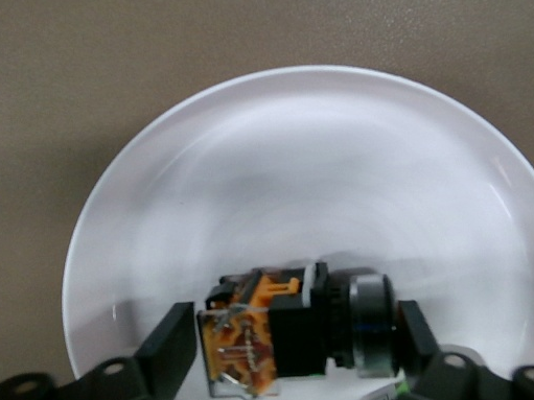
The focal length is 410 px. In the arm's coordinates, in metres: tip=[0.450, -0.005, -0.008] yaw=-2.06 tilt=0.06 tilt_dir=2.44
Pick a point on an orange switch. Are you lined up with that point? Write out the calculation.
Orange switch: pixel (288, 332)
Going straight down, the gripper lands at: (295, 313)
Gap right in the image ~ 0.000 m
Gap up in the image ~ 0.009 m, ignoring height (the point only appears below the landing spot because of the viewpoint)
Image right, in the arm's axes = (cos(yaw), sin(yaw)) = (cos(-2.06), sin(-2.06)) = (-0.470, -0.883)
Image up, in the arm's axes = (-sin(yaw), cos(yaw)) = (0.883, -0.470)
Move = gap right * image right + gap up * image up = 0.000 * (-0.470, -0.883) + 0.009 * (0.883, -0.470) = (0.008, -0.004) m
New position = tip + move = (0.450, -0.005) + (0.008, -0.004) = (0.458, -0.009) m
Length of the move = sqrt(0.008**2 + (-0.004)**2) = 0.009 m
Lined up (within 0.02 m)? 0.009 < 0.02, so yes
